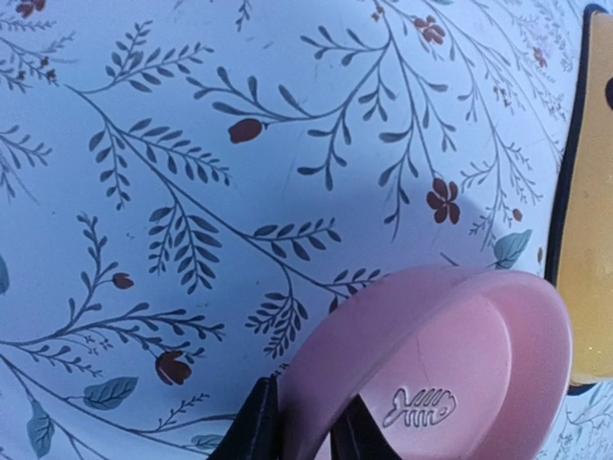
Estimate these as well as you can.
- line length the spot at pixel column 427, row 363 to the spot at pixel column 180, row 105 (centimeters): 12.2
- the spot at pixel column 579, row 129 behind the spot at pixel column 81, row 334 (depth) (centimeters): 6.4
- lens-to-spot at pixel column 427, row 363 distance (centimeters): 10.7
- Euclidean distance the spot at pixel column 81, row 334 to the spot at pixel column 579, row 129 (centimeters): 27.2
